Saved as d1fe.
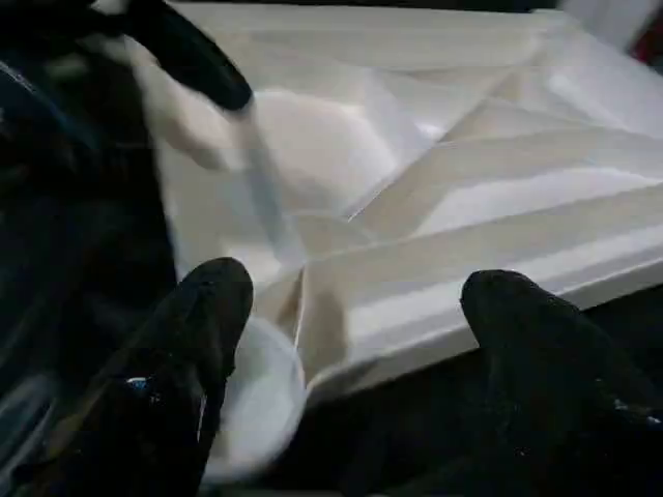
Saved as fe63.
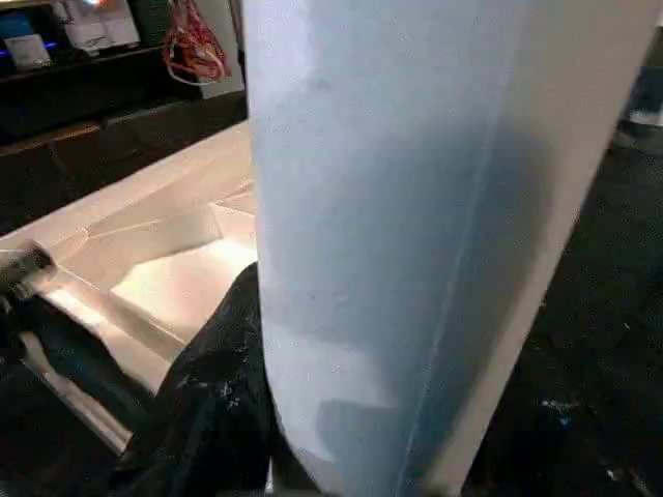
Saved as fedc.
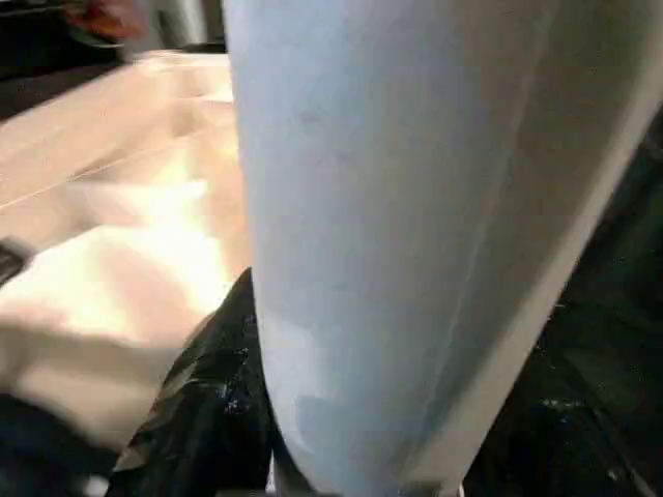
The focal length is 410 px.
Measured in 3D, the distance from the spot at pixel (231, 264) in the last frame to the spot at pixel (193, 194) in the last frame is 6.9 centimeters.
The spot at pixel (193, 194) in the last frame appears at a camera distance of 22.6 centimeters.
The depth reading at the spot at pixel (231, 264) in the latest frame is 17.9 centimeters.
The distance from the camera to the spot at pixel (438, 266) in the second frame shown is 4.8 centimeters.
